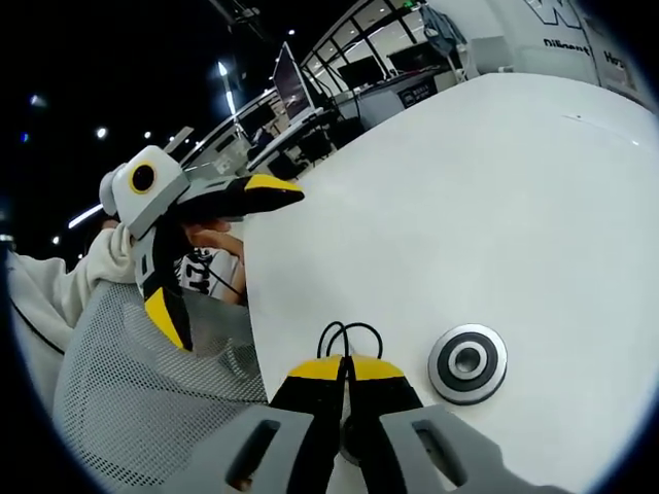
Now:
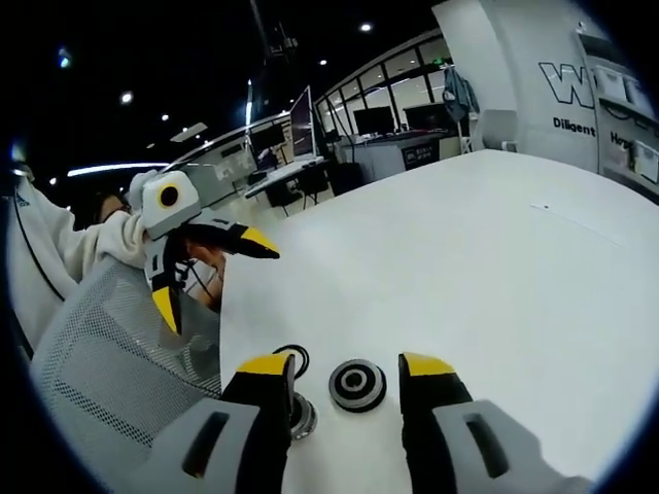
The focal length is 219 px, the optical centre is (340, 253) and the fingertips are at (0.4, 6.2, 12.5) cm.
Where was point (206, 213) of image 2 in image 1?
[196, 184]
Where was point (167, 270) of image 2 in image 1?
[159, 268]
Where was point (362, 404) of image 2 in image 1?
[482, 393]
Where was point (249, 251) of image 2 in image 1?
[262, 205]
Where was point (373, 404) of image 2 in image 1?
[492, 392]
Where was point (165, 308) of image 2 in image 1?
[162, 318]
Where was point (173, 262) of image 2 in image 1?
[171, 259]
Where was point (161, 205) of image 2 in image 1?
[136, 192]
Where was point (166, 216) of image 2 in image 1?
[146, 204]
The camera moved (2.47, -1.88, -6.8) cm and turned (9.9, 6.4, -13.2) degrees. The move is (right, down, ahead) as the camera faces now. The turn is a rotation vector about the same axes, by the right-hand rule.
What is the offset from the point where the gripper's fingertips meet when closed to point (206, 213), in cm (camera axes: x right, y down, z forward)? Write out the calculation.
In image 1: (196, 184)
Lens distortion: too large to triangulate
Depth by eye ≈ 23.5 cm
Right of the camera ≈ -16.8 cm
Down from the camera ≈ -5.0 cm
Offset = (right, down, depth) - fingertips = (-16.8, -5.0, 23.5) - (0.4, 6.2, 12.5) = (-17.2, -11.2, 11.0) cm
Would closing now pinch that exact spot? no
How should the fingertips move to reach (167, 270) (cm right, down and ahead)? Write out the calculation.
In image 1: (159, 268)
Lens distortion: noticeable, but triangulation still works here
Without the rotation = (159, 268) rotated by (-9.9, -6.4, 13.2) degrees = (108, 260)
Disparity in x = 108 - 167 = -59 px
Pixels from centre = 108 - 340 = -232 px
Depth = (focal length × move right - pixels from centre × move ahead) / disparity = (219 × 2.47 - (-232) × (-6.8)) / (-59) = (540.93 - 1577.6) / (-59) = -1036.67 / (-59) = 17.6 cm
Right of the camera ≈ -18.1 cm
Down from the camera ≈ 1.7 cm
Offset = (right, down, depth) - fingertips = (-18.1, 1.7, 17.6) - (0.4, 6.2, 12.5) = (-18.5, -4.5, 5.1) cm
Would closing now pinch that exact spot? no
